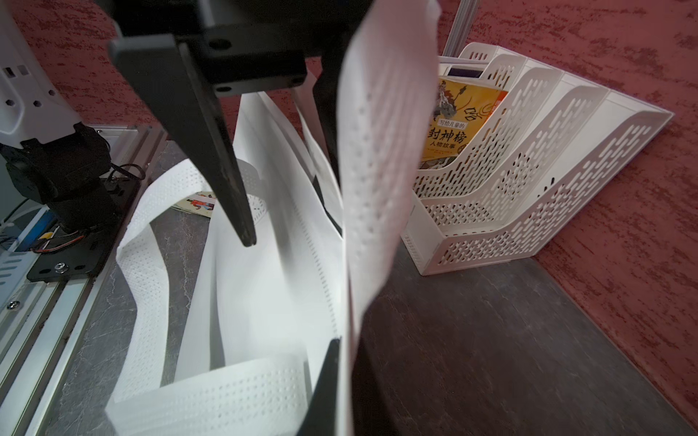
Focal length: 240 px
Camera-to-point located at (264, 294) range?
0.15m from the camera.
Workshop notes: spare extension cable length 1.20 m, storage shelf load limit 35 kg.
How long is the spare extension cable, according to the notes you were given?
The spare extension cable is 1.20 m long.
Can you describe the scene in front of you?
Black gripper fingers are close to the camera, around a white fabric item with straps that stands on a dark grey surface. Behind it, a white perforated file holder with a yellow book in it stands near a reddish textured wall. On the left there is part of a white and black robotic device beside metal rails.
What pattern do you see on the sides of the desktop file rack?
Rows of small cut-out holes.
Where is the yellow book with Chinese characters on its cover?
In the white file holder.
